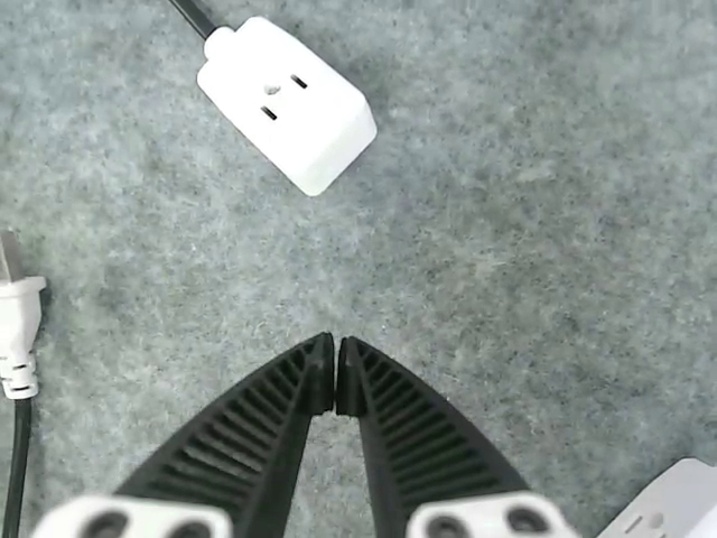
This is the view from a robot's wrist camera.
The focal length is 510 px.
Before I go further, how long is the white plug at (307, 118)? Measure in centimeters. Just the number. 6.1
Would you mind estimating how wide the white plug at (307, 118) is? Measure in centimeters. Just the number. 3.0
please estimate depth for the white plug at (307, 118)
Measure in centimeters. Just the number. 14.3
